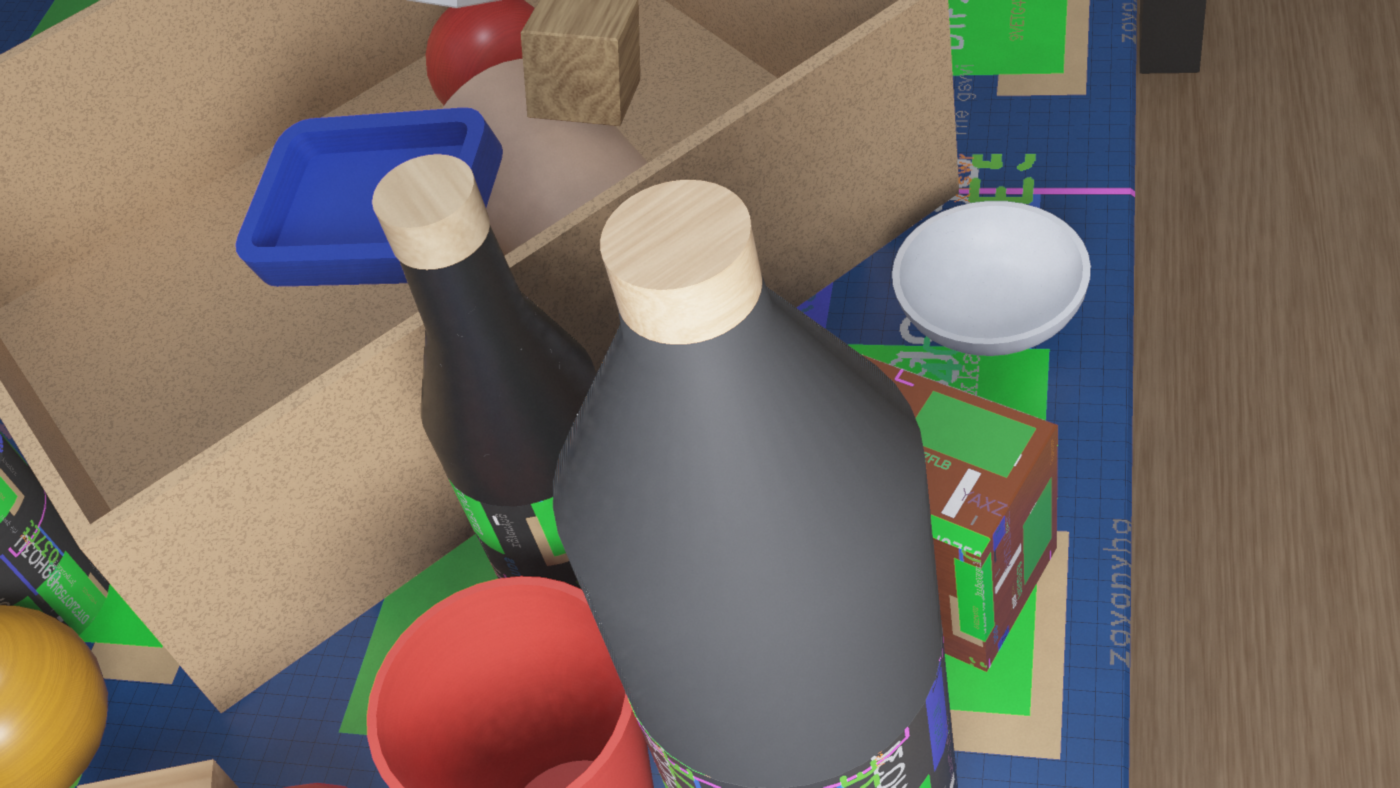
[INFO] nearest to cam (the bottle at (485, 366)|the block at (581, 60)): The bottle
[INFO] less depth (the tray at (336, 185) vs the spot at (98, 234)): The tray at (336, 185)
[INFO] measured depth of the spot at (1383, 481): 1.503m
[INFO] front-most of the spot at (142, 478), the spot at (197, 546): The spot at (197, 546)
